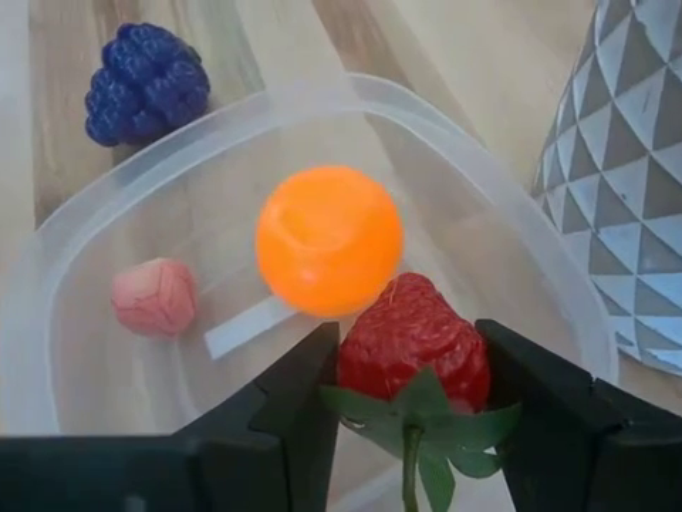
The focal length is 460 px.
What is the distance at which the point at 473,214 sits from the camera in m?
0.20

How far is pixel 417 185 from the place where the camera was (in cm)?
21.2

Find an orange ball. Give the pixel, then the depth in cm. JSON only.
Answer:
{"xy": [328, 238], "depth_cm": 14.8}

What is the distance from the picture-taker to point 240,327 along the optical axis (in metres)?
0.19

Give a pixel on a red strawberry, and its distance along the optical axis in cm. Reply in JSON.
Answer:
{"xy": [414, 346], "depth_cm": 8.6}

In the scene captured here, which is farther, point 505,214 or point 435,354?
point 505,214

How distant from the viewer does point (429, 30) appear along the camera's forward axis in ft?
0.84

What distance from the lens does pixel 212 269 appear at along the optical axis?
0.21 metres

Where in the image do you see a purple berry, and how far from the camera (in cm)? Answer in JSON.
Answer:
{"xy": [145, 86], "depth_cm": 21.6}

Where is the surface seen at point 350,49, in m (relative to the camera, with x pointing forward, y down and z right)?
(0.259, -0.116, 0.006)

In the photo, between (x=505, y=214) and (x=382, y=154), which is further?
(x=382, y=154)

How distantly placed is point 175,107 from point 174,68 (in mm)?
17

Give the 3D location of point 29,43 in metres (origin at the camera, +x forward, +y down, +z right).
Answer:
(0.305, -0.136, -0.200)

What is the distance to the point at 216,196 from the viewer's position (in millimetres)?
227

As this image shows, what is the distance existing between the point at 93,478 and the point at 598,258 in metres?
0.14

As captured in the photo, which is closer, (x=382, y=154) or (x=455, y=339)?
(x=455, y=339)

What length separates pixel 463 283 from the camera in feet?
0.61

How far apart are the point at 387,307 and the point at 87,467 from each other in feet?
0.22

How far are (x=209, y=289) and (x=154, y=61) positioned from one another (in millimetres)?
109

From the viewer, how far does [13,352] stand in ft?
0.68
